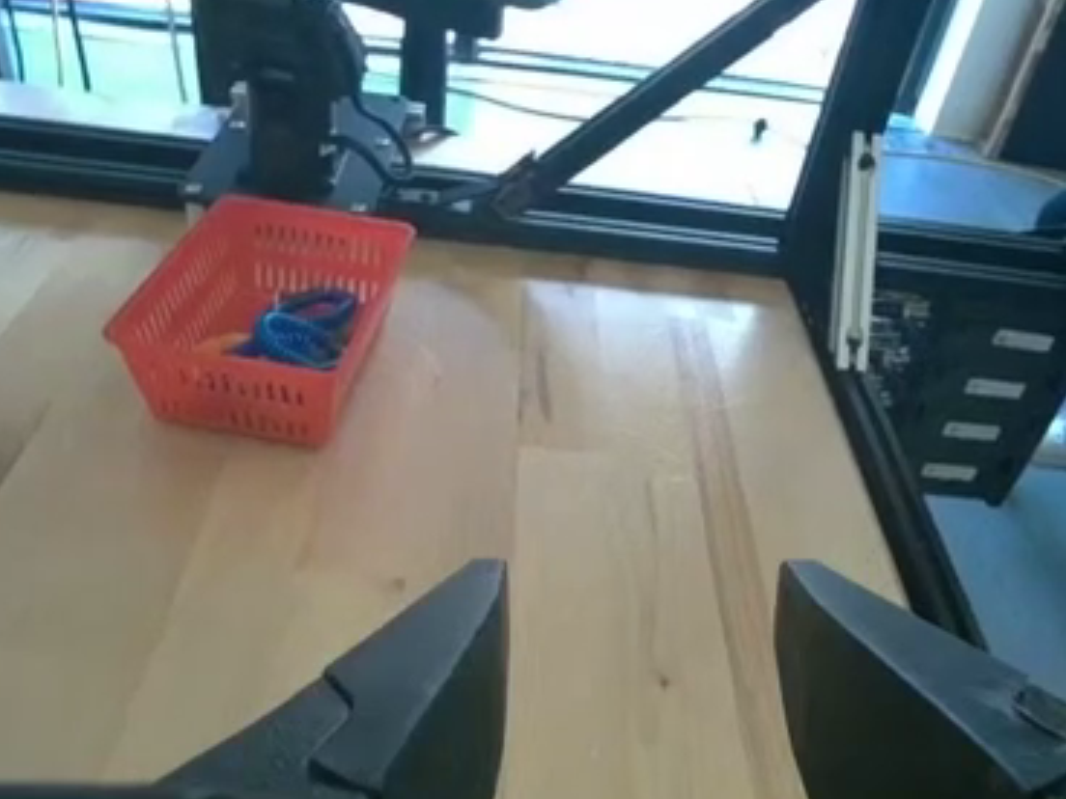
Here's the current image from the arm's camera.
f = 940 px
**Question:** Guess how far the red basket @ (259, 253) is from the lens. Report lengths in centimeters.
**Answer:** 55.8

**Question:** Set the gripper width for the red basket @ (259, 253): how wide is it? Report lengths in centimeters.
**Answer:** 11.9

